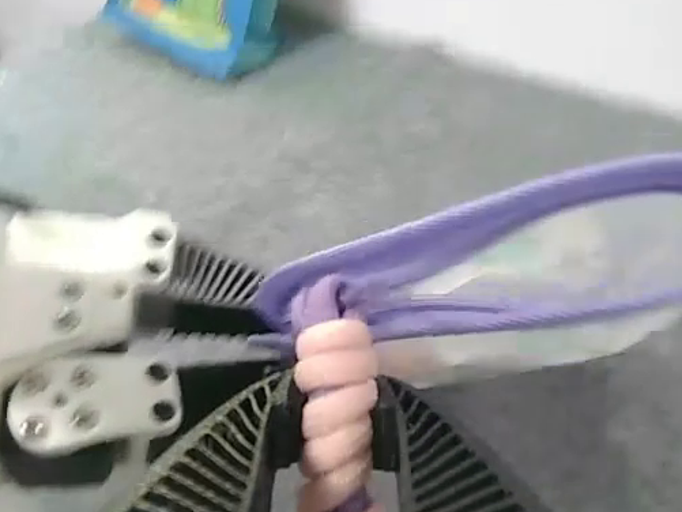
- farther of pixel (217, 499) and pixel (618, 418): pixel (618, 418)
- pixel (477, 68) camera range: 569 mm
- nearer the camera, pixel (185, 375) or pixel (383, 401): pixel (383, 401)
- distance camera to pixel (607, 116): 498 mm
- pixel (383, 401) to pixel (185, 375) dist: 70 mm
- camera depth of pixel (275, 339): 193 mm
- distance pixel (607, 116) to pixel (618, 418): 287 mm
